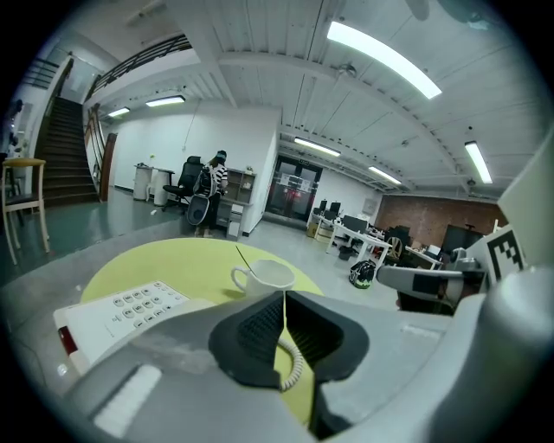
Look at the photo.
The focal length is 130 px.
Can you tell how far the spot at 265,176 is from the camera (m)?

~2.723 metres

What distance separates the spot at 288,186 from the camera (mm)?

~4201 millimetres

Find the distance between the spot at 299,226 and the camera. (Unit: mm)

~4315 millimetres

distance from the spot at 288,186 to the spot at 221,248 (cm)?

~400.8 centimetres

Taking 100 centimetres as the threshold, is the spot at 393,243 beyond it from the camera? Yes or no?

yes

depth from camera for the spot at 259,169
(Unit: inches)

~92.1 inches

